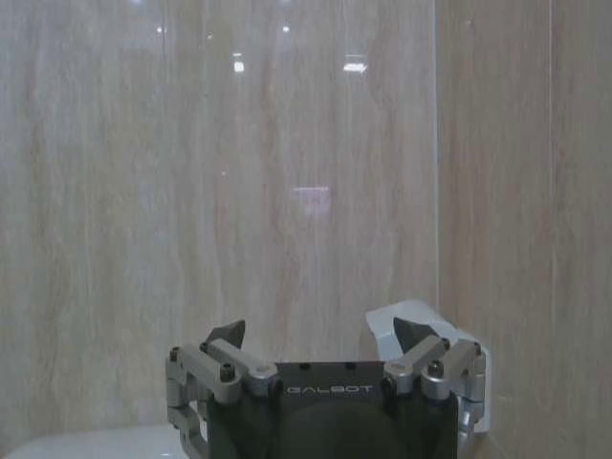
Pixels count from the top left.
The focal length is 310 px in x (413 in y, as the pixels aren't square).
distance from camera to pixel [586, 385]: 0.292 m.
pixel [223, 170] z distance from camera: 0.533 m.
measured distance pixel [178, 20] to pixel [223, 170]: 0.212 m.
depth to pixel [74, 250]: 0.525 m.
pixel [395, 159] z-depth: 0.535 m.
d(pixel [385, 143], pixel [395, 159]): 0.026 m.
